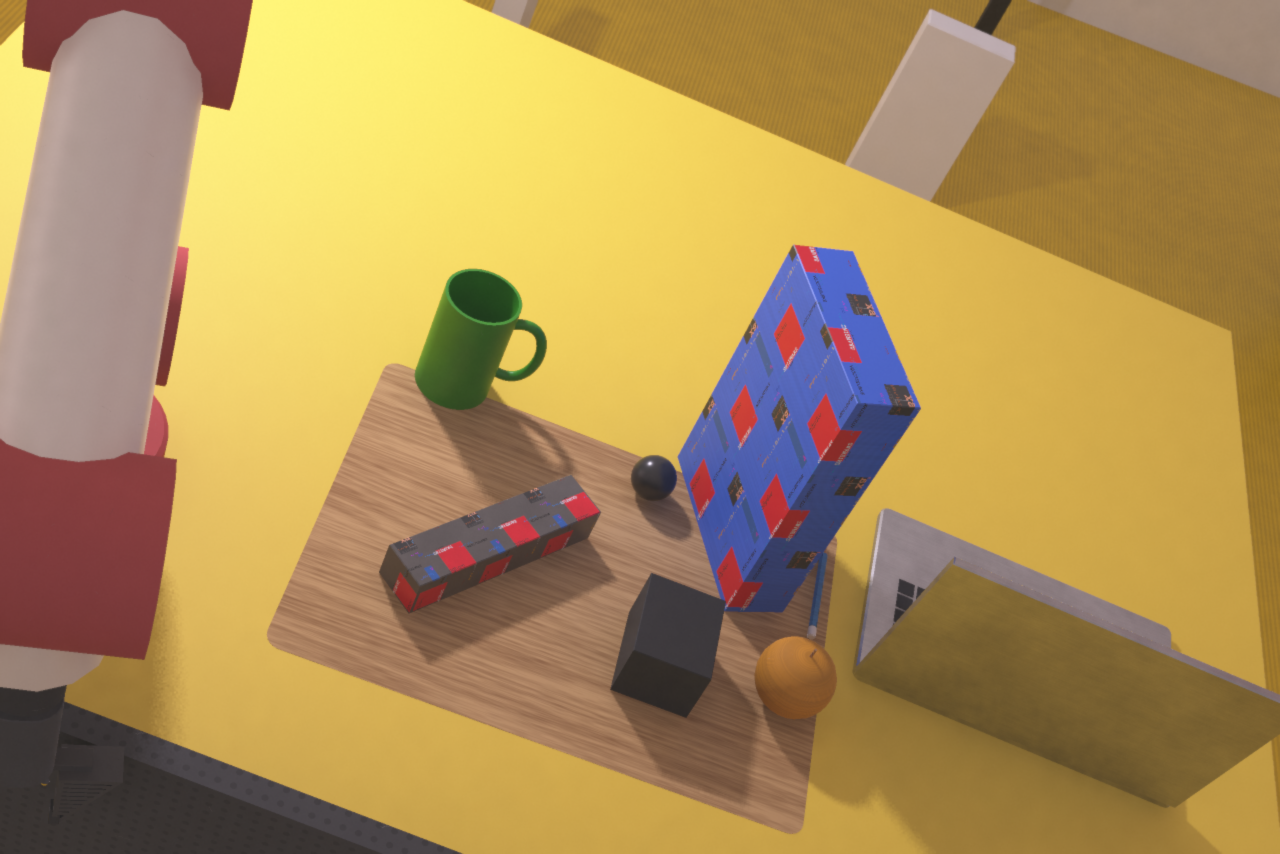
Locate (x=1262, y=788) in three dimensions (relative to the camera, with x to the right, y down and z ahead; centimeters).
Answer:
(58.7, 34.1, 155.8)

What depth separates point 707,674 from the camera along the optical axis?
134.4 cm

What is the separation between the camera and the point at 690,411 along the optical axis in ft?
5.370

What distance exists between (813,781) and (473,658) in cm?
30.3

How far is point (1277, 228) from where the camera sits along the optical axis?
13.873 feet

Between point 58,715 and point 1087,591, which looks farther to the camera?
point 1087,591

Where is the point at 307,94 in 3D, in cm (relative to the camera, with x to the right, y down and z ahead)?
(-35.5, -35.5, 176.4)

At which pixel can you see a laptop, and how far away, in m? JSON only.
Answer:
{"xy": [1050, 667], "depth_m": 1.385}

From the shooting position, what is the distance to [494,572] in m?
1.404

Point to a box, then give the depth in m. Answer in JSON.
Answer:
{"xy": [669, 645], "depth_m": 1.351}

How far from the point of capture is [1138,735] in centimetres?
142.4

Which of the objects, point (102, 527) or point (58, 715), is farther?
point (58, 715)

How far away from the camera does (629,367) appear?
1649mm

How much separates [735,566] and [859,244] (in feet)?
1.967

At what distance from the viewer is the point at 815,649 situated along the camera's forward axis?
4.531ft

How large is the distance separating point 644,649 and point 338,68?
81.5cm

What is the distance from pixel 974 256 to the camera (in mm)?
1991

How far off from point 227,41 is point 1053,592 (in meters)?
1.019
